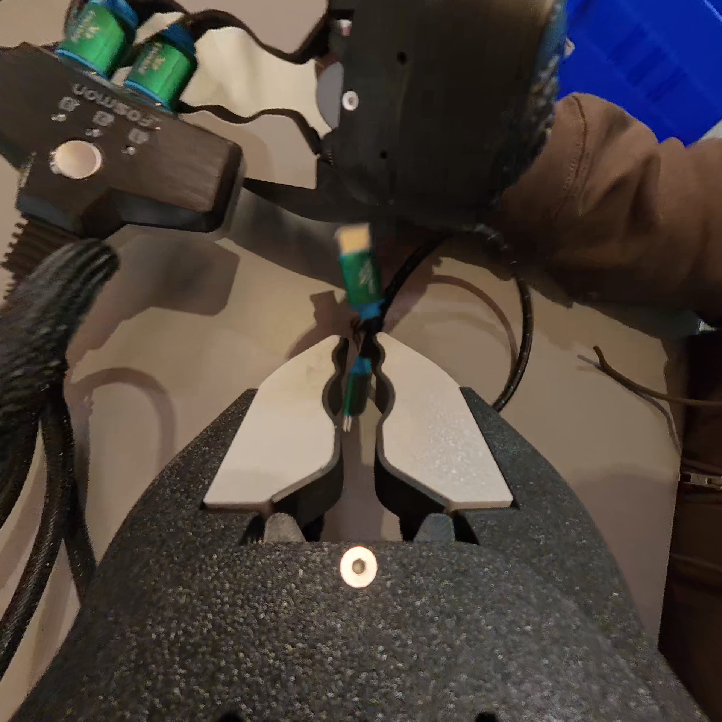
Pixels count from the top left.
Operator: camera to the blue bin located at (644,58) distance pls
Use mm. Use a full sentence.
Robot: Measured from the camera, the blue bin located at (644,58) is 239 mm away.
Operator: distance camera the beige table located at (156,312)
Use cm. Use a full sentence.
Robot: The depth of the beige table located at (156,312) is 16.3 cm.
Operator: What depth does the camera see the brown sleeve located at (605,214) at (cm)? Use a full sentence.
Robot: The brown sleeve located at (605,214) has a depth from the camera of 20.4 cm.
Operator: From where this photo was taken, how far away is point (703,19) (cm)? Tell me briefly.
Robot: The camera sees point (703,19) at a depth of 21.1 cm.
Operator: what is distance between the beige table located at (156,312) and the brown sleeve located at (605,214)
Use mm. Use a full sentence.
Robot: The actual distance between the beige table located at (156,312) and the brown sleeve located at (605,214) is close to 287 mm.
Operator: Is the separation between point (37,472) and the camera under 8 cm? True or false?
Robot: False
